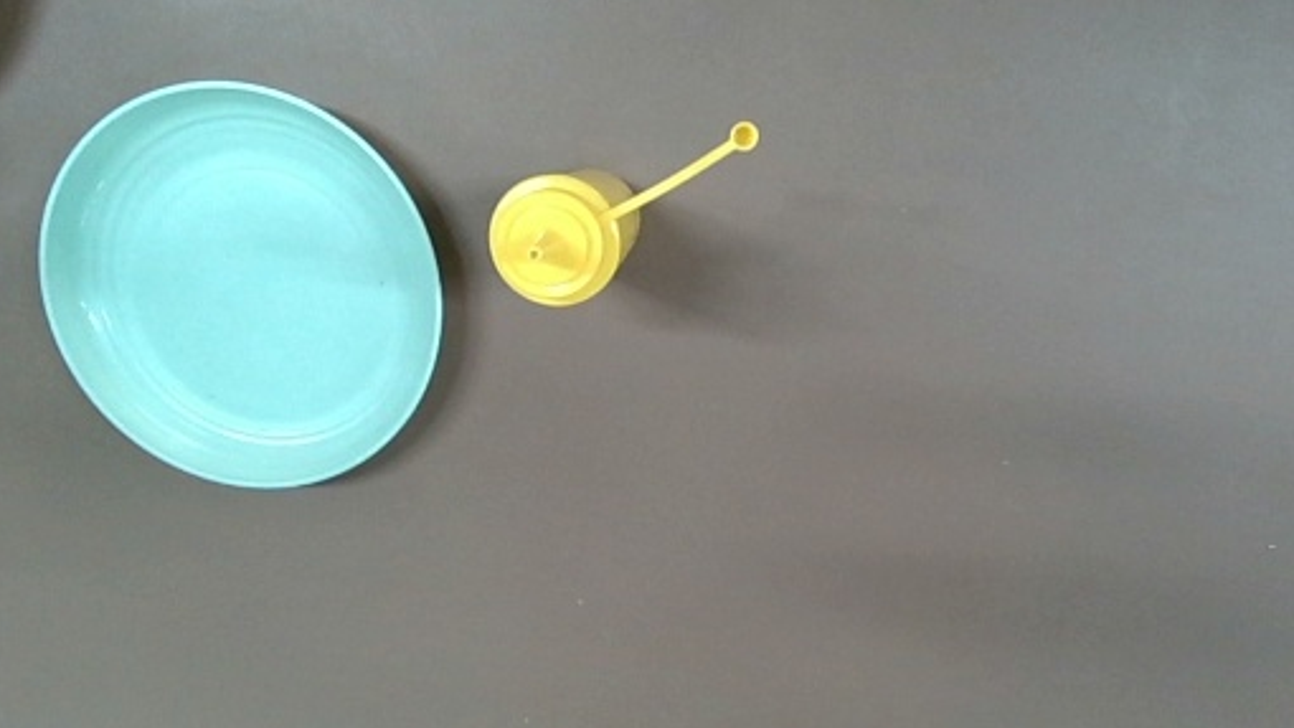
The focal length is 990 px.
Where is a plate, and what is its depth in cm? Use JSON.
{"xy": [242, 285], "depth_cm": 49.8}
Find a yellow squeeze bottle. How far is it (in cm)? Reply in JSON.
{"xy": [564, 229], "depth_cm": 34.8}
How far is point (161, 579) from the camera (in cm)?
55.2
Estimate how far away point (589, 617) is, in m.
0.553
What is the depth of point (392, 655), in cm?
56.3
